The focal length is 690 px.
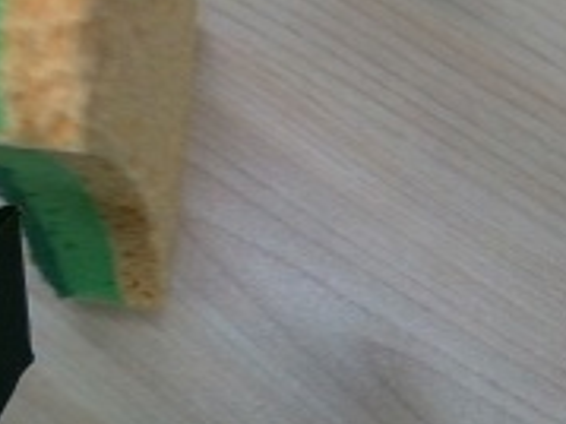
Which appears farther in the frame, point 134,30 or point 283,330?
point 283,330

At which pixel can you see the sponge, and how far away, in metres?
(14,20), 0.067 metres

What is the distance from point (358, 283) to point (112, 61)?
9.5 cm

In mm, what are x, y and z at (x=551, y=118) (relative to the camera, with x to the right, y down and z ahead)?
(68, -24, 177)

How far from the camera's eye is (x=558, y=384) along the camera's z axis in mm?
158

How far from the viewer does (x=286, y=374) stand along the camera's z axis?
0.154m

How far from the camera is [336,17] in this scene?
181 millimetres

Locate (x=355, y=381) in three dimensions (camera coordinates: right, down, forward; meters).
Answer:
(0.016, 0.037, 0.154)

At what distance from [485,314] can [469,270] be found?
0.011 m

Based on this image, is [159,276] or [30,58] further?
[159,276]

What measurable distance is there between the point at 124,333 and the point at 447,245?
0.255 feet

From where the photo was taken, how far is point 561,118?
0.177m

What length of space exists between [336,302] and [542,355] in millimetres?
48

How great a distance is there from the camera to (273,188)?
166 millimetres

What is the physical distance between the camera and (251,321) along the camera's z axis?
156 millimetres

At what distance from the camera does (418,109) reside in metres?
0.175

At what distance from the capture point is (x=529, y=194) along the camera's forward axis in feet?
0.560

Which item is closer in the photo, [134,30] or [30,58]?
[30,58]
